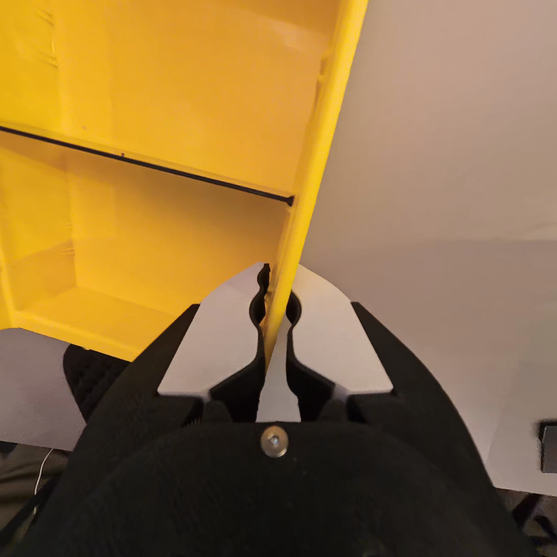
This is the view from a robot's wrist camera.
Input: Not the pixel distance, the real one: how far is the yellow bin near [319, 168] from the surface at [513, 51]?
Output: Straight line: 15 centimeters.
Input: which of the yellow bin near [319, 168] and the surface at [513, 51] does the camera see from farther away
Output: The surface at [513, 51] is farther.
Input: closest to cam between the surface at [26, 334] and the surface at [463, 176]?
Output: The surface at [463, 176] is nearer the lens.
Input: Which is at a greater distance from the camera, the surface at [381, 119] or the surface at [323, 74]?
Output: That would be the surface at [381, 119].
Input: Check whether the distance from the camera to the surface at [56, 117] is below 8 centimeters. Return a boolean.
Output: false
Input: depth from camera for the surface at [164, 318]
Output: About 21 centimeters from the camera.
